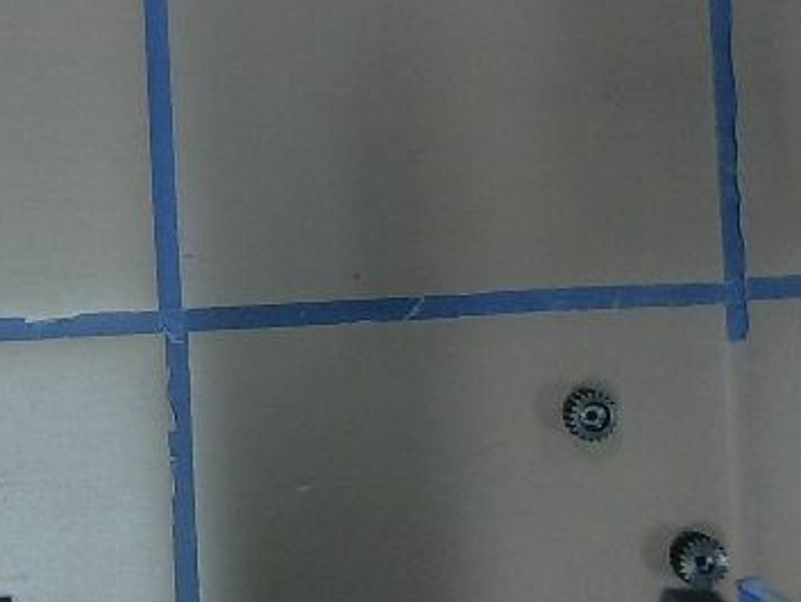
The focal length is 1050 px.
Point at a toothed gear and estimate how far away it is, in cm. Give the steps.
Position in the image: (700, 557)
Endpoints: (675, 544), (724, 576)
Apparent span = √((724 - 675)² + (576 - 544)²) = 59 px
Real span ≈ 2.5 cm
Distance from the camera = focal length × real span / apparent span = 1050 × 2.5 / 59 = 44.5 cm
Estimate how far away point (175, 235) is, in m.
0.453
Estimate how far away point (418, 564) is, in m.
0.451
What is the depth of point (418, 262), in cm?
45.4
